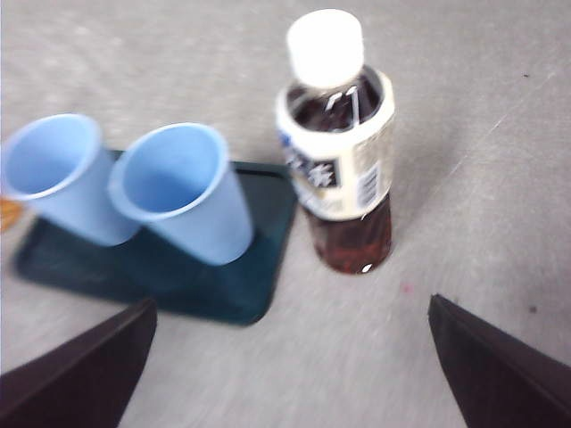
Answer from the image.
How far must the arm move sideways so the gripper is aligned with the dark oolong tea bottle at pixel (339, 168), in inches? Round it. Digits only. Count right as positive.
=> 1
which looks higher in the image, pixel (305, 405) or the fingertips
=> the fingertips
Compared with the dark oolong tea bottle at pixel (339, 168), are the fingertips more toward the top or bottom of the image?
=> bottom
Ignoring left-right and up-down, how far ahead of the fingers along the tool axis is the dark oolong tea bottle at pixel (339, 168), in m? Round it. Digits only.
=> 0.10
